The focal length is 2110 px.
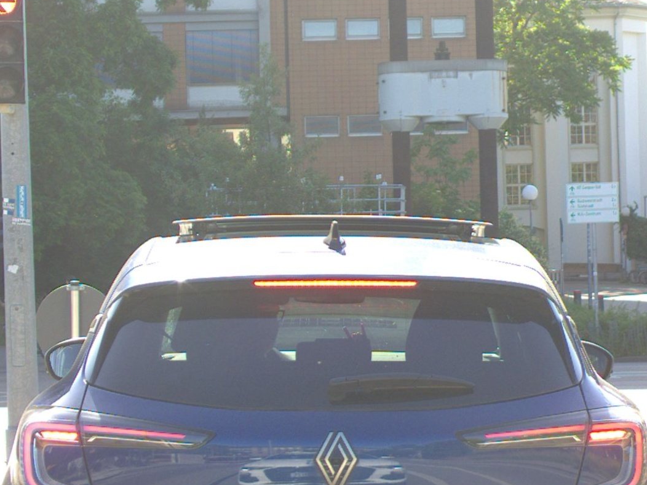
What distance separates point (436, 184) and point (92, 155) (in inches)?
562

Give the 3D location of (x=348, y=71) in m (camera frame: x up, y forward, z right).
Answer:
(6.41, 79.67, 0.94)

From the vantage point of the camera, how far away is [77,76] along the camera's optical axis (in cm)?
5400

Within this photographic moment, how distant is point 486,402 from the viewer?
16.5 feet

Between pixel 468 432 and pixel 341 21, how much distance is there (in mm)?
75717

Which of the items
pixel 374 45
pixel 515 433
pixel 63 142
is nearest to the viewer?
pixel 515 433

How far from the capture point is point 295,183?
41214 millimetres

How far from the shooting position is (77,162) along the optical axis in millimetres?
55088

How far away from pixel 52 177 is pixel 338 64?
20284 mm

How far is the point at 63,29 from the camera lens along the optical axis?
5436 centimetres

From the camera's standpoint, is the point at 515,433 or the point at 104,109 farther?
the point at 104,109

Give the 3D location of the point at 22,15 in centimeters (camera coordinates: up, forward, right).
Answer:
(579, 5452, -771)

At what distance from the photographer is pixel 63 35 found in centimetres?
5439

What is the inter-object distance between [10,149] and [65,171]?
9897 mm

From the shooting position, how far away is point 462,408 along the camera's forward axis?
193 inches

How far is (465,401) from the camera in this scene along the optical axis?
4.90 metres

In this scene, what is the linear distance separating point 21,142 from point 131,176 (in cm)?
306

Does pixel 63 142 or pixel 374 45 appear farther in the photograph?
pixel 374 45

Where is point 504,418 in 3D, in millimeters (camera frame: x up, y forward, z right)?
(-417, 4991, 429)

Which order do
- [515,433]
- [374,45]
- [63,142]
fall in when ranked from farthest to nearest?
1. [374,45]
2. [63,142]
3. [515,433]

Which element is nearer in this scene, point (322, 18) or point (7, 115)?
point (7, 115)

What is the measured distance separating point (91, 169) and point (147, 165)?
25.5ft

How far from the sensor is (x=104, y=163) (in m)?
54.9
